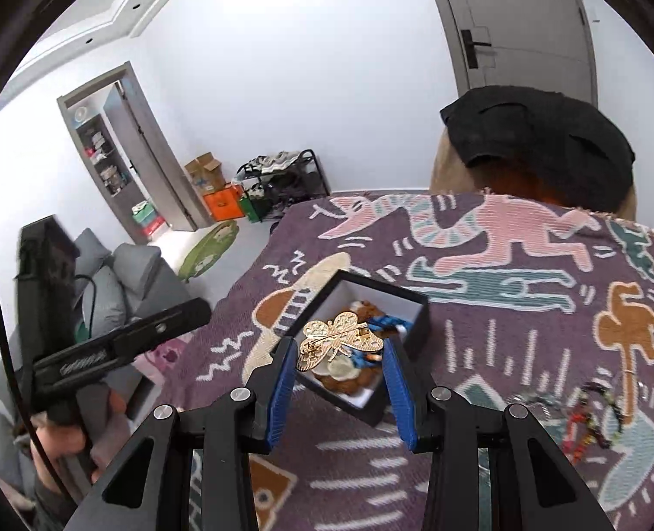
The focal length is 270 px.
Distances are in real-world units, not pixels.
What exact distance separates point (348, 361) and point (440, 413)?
16.8cm

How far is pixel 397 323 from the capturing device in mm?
249

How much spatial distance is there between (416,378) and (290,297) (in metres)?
0.289

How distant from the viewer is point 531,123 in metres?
0.370

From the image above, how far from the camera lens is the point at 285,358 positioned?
102 mm

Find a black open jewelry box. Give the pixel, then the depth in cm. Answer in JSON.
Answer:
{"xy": [413, 325], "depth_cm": 20.4}

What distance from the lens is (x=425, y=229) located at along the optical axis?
37.4 cm

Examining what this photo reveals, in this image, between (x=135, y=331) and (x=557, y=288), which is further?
(x=557, y=288)

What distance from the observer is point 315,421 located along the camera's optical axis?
22.3cm

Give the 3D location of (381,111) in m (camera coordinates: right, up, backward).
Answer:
(0.318, 0.936, -1.398)

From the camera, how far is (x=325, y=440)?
205 mm

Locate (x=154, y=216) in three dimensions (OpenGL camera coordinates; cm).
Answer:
(-234.5, 68.2, -303.3)

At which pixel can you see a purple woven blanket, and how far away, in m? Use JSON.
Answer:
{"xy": [485, 325], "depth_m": 0.236}

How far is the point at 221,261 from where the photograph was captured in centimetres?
200.1

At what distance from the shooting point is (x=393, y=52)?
1089 millimetres

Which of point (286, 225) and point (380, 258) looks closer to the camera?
point (380, 258)

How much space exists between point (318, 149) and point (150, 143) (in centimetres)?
175.6

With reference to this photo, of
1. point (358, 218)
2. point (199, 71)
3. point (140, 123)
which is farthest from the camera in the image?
point (140, 123)

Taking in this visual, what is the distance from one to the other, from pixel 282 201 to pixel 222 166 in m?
0.824

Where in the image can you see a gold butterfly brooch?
(339, 340)
